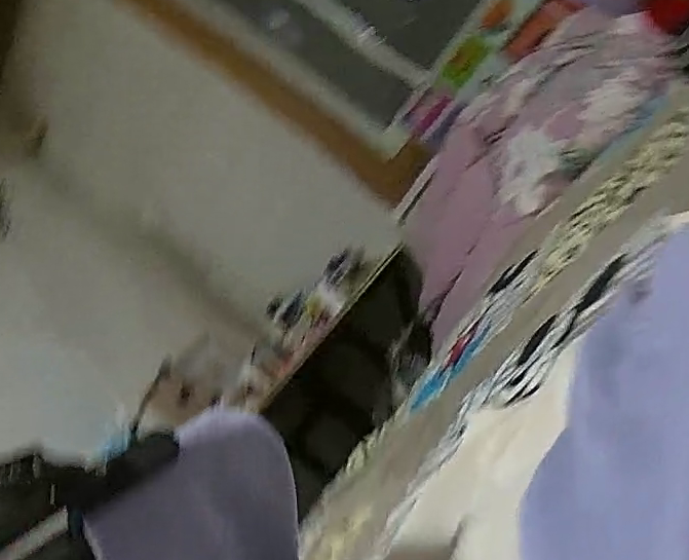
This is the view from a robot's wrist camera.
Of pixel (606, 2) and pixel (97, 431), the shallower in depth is pixel (606, 2).
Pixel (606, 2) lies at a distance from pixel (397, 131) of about 5.3 feet.
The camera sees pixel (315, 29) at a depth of 6.8 feet.
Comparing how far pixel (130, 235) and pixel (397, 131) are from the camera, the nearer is pixel (397, 131).
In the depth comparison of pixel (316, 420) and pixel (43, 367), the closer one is pixel (43, 367).
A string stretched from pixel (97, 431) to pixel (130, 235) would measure 2.7 feet.
